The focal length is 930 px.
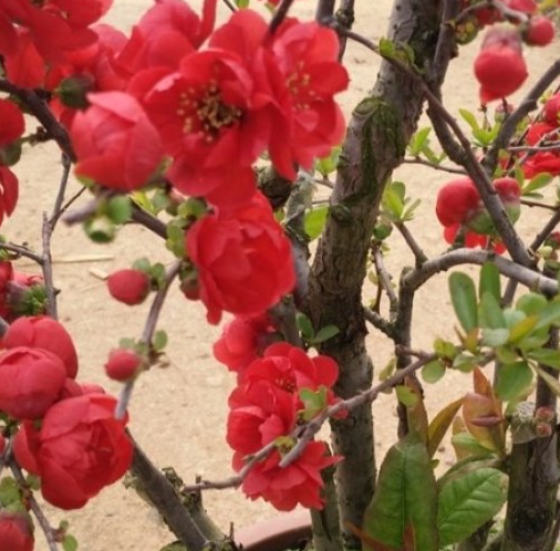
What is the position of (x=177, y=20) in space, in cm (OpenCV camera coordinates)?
(-5, -12, 46)

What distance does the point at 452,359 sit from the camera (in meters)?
0.60

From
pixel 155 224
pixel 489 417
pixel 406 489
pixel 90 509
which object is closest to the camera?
pixel 155 224

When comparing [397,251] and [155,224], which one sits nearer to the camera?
[155,224]

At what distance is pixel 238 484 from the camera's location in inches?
26.2

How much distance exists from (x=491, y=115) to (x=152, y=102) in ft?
6.96

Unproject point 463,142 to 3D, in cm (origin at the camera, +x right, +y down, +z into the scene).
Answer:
(12, -9, 62)

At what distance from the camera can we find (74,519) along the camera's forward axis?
1.75 m

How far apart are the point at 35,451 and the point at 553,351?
32cm

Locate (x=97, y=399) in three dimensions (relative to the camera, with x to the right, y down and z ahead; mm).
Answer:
(-112, 77, 577)

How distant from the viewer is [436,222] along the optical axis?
254 centimetres

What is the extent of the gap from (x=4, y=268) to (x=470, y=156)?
0.40 metres

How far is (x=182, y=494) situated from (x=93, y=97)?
506 mm

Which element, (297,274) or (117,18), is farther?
(117,18)

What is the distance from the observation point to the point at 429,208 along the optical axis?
8.68 ft

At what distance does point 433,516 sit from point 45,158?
2.17 metres

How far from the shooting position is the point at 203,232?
1.58ft

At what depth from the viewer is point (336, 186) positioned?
0.79 m

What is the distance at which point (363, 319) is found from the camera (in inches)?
35.0

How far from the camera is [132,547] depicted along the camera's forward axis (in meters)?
1.69

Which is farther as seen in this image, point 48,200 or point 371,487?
point 48,200

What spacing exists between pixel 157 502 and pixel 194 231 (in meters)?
0.39

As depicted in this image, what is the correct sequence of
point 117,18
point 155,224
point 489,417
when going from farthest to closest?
point 117,18 → point 489,417 → point 155,224
